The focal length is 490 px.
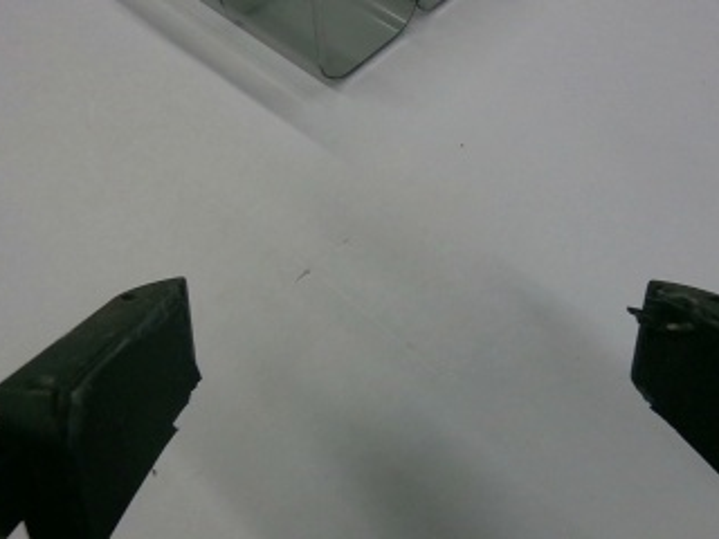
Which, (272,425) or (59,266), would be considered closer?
(272,425)

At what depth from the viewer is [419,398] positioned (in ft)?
0.49

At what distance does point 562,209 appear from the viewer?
17.8 cm

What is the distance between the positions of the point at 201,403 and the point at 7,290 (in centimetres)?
8.0

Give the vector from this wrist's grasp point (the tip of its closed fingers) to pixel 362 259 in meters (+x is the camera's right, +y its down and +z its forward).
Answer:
(-0.010, -0.010, 0.057)

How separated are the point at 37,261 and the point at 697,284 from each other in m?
0.23

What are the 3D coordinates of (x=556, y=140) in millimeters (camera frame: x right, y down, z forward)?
(78, -51, 192)

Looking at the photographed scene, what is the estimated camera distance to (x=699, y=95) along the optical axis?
20.2 centimetres

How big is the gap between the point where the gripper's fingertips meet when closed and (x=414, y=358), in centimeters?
4.8

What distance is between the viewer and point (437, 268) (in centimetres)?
16.8

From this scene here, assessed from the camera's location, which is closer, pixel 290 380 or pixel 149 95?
pixel 290 380

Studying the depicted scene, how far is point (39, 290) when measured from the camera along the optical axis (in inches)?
6.54

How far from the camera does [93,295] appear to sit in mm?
165

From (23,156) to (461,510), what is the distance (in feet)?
0.66

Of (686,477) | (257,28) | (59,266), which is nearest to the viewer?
(686,477)

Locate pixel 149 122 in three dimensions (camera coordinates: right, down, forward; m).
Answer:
(-0.084, -0.059, 0.198)

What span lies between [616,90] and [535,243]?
88 millimetres

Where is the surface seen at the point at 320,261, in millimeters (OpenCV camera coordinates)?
(-13, -3, 169)

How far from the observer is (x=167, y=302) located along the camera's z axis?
0.269 feet

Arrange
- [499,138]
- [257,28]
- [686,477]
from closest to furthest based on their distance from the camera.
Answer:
1. [686,477]
2. [499,138]
3. [257,28]

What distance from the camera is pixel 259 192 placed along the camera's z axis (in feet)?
0.60

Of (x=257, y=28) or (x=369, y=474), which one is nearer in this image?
(x=369, y=474)

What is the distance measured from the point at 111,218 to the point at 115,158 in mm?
28

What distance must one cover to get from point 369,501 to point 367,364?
0.128 ft

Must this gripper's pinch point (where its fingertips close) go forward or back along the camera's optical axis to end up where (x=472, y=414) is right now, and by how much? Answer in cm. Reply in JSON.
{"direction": "forward", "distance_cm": 3.4}

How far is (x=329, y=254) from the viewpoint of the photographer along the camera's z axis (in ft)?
0.56

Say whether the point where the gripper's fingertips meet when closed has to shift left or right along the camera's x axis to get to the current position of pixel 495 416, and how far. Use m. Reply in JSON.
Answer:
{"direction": "right", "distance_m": 0.029}
